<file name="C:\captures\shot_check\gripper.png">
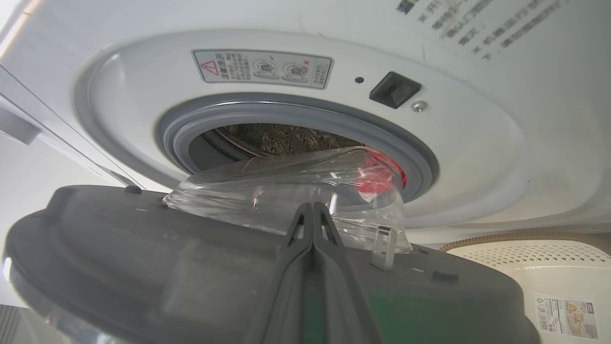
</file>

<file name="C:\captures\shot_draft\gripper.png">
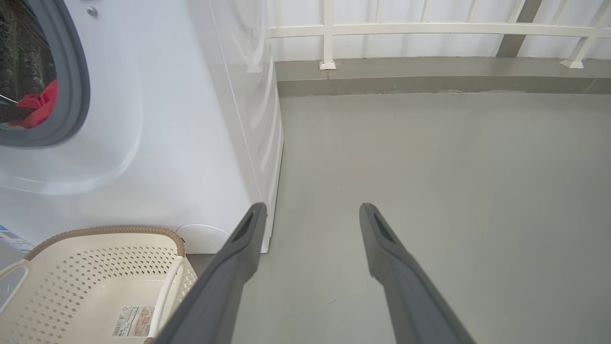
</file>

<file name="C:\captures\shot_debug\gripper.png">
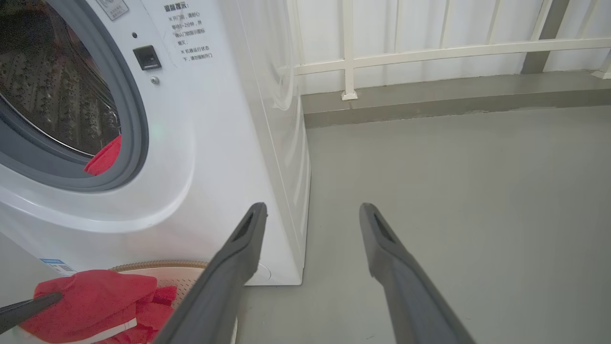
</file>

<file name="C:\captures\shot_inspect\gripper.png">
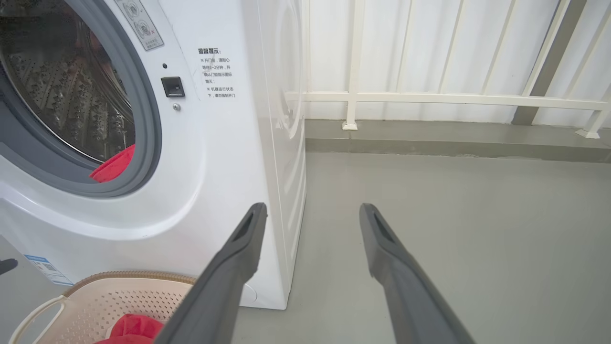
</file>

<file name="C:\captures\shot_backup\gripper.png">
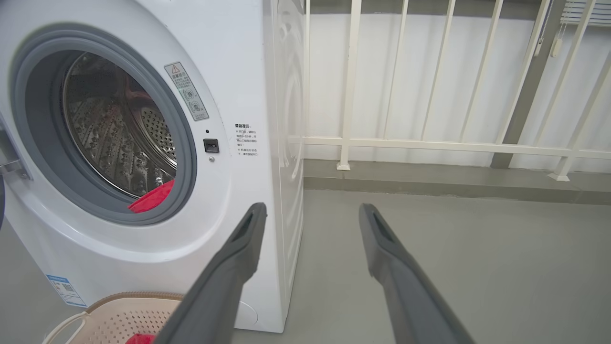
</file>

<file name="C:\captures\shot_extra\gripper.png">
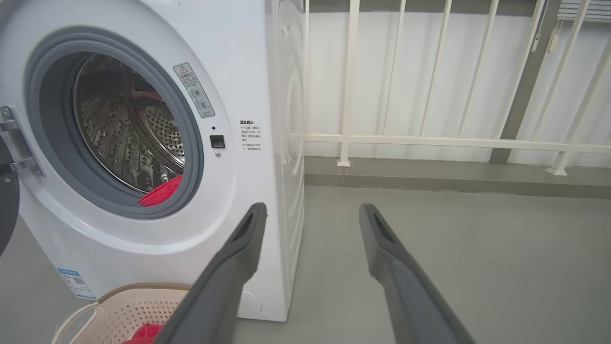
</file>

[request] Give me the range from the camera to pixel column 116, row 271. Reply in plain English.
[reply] Measured from the camera, pixel column 116, row 271 is 21.7 inches away.
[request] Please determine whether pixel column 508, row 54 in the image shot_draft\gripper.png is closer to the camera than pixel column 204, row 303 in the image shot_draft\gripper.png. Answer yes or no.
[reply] no
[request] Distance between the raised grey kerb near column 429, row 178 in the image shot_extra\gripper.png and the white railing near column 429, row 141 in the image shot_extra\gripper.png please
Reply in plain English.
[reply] From the raised grey kerb near column 429, row 178 in the image shot_extra\gripper.png to the white railing near column 429, row 141 in the image shot_extra\gripper.png it is 8.5 inches.
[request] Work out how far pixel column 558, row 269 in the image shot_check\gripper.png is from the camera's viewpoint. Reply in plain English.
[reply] Relative to the camera, pixel column 558, row 269 in the image shot_check\gripper.png sits at a depth of 14.7 inches.
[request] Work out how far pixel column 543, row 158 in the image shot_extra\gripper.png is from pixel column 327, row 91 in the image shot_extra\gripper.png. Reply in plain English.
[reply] The distance separating pixel column 543, row 158 in the image shot_extra\gripper.png and pixel column 327, row 91 in the image shot_extra\gripper.png is roughly 51.8 inches.
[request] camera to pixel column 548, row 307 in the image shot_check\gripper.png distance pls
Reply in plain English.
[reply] Pixel column 548, row 307 in the image shot_check\gripper.png appears at a camera distance of 14.7 inches.
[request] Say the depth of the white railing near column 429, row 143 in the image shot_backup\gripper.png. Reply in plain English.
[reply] The camera's distance to the white railing near column 429, row 143 in the image shot_backup\gripper.png comes out to 49.0 inches.
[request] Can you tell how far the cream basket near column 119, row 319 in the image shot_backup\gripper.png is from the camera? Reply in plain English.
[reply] The range from the camera to the cream basket near column 119, row 319 in the image shot_backup\gripper.png is 20.4 inches.
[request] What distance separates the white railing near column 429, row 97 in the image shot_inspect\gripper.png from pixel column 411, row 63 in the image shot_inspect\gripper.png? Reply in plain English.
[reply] The vector from the white railing near column 429, row 97 in the image shot_inspect\gripper.png to pixel column 411, row 63 in the image shot_inspect\gripper.png has a length of 7.2 inches.
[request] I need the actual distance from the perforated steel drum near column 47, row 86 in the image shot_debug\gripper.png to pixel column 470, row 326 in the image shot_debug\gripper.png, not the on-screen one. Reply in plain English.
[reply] From the perforated steel drum near column 47, row 86 in the image shot_debug\gripper.png to pixel column 470, row 326 in the image shot_debug\gripper.png it is 40.7 inches.
